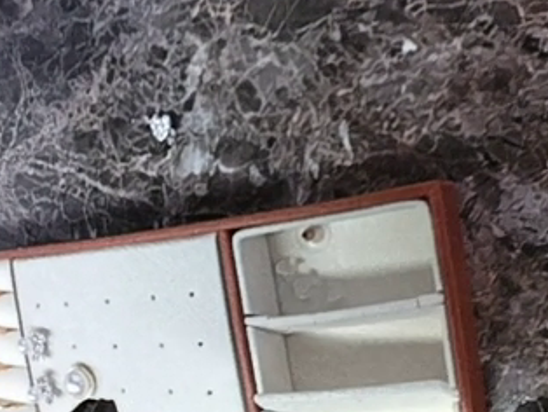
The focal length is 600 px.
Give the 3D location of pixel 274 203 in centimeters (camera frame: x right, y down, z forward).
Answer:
(0.0, -0.1, 18.1)

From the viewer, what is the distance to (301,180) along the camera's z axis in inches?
6.95

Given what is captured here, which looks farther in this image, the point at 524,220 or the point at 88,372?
the point at 88,372

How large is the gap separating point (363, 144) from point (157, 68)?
0.255ft

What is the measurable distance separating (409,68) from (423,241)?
0.158 feet

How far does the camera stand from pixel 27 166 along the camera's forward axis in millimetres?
229

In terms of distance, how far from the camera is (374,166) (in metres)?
0.167

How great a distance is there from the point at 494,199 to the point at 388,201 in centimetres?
3.3

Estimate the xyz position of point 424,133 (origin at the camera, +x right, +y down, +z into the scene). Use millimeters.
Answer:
(41, -20, 160)

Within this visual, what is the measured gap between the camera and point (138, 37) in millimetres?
201

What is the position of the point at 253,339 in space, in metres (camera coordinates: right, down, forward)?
(-0.006, 0.036, 0.160)

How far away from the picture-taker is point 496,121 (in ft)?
0.496

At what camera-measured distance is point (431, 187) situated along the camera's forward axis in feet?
0.449

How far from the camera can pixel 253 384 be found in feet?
0.526

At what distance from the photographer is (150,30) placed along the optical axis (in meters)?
0.199

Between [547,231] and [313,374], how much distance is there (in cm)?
7.7

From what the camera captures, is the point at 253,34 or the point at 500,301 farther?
the point at 253,34

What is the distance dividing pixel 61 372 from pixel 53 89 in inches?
4.20

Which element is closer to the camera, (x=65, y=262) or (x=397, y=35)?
(x=397, y=35)

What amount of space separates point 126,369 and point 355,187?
9.0cm

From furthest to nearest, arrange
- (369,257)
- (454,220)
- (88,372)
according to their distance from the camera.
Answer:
(88,372) > (369,257) > (454,220)

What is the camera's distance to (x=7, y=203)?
235 millimetres

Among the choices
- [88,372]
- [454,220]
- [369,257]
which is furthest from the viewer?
[88,372]
